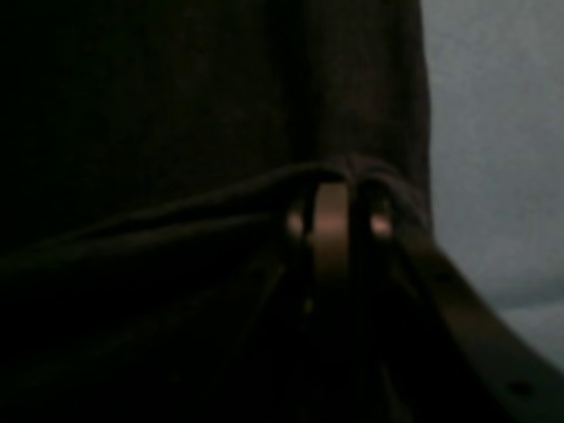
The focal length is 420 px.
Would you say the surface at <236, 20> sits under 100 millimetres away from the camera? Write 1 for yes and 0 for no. 0
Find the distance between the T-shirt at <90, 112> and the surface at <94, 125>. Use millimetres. 5 millimetres
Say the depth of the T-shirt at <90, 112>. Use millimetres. 172 millimetres
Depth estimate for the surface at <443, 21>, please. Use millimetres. 182 millimetres
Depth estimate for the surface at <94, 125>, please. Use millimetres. 170 millimetres
